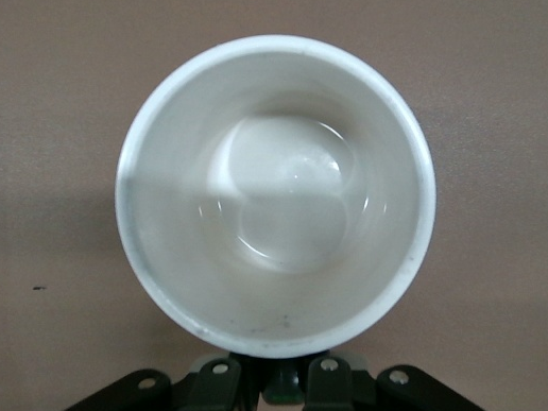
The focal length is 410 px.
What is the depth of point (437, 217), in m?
0.200
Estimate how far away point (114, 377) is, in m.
0.204
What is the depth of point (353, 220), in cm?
18.6
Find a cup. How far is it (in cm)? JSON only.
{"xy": [277, 194], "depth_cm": 18.6}
